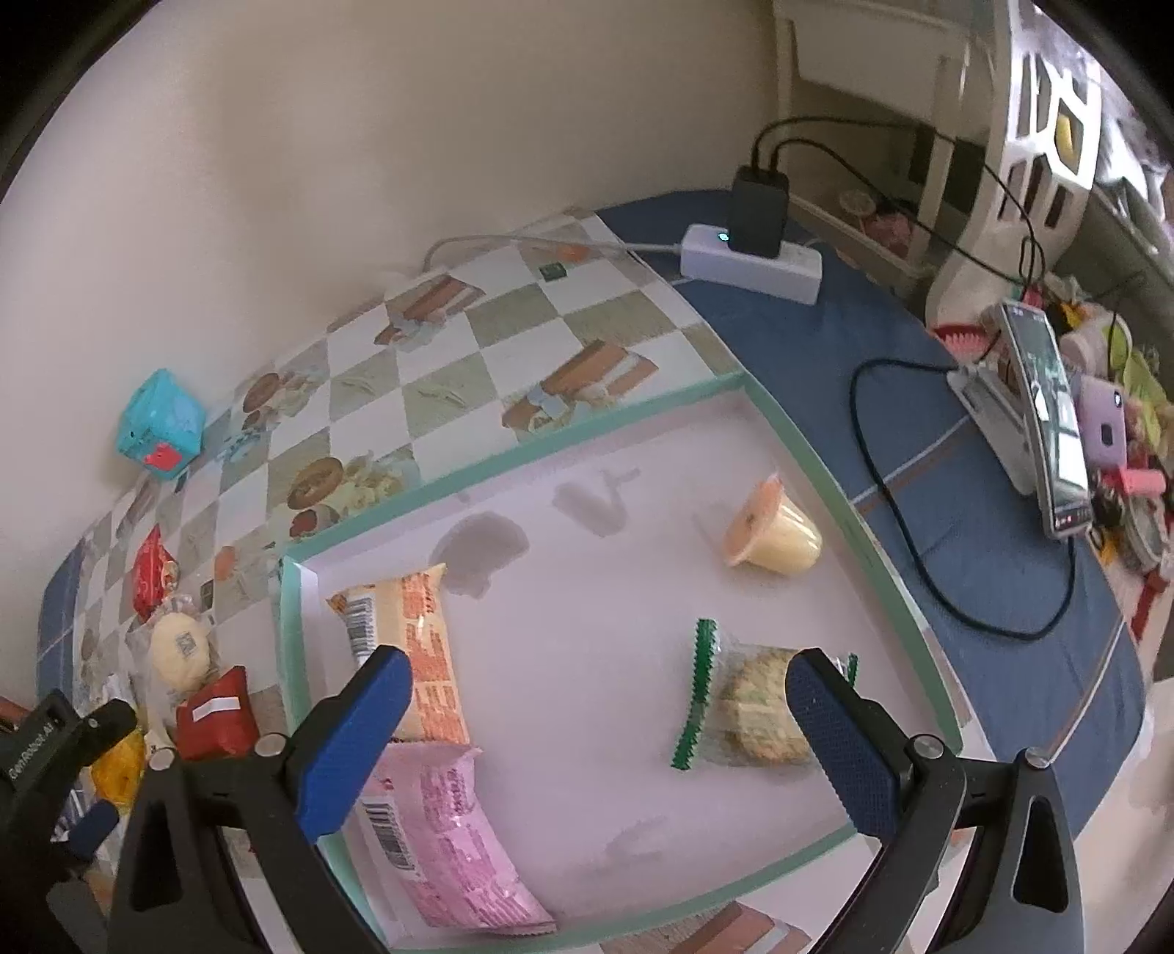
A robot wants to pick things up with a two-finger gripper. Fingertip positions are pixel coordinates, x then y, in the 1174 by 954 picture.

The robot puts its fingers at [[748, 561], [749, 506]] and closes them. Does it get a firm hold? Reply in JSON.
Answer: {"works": false, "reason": "too_narrow"}

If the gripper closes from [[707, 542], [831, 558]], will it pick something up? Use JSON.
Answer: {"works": true}

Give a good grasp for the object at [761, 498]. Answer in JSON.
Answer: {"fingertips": [[758, 475], [779, 600]]}

